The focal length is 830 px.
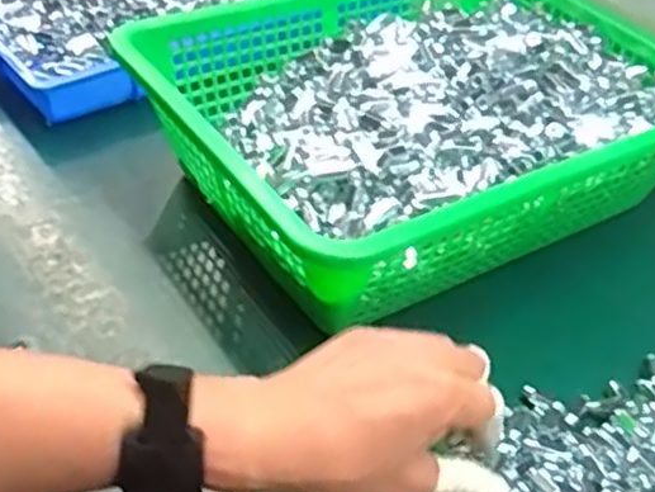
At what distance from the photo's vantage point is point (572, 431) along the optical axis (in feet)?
1.617

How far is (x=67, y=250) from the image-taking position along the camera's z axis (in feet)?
1.997

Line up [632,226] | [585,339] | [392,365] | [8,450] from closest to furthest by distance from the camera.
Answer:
[8,450] → [392,365] → [585,339] → [632,226]

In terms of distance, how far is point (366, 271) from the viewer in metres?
0.491

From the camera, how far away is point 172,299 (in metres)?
0.579

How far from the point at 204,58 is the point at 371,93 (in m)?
0.136

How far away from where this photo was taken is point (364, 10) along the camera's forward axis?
0.732 metres

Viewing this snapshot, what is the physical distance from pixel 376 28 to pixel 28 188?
31.8 centimetres

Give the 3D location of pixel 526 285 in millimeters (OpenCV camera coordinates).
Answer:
(150, 30, 621)

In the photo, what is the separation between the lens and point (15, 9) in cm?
83.4

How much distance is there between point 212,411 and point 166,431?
0.071 ft

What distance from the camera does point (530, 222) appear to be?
1.884ft

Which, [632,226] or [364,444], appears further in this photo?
[632,226]

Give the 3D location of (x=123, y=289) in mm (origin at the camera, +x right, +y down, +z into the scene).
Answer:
(-142, 31, 583)

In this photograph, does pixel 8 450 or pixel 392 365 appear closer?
pixel 8 450

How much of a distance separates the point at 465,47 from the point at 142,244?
1.002 ft

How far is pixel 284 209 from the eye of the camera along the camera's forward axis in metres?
0.477

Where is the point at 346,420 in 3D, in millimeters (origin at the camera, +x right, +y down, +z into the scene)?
(9, 79, 372)

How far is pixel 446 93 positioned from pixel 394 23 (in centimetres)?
11.2

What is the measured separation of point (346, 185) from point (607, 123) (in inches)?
8.38

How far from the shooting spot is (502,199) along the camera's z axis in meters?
0.507

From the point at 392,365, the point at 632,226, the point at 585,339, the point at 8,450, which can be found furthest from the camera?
the point at 632,226
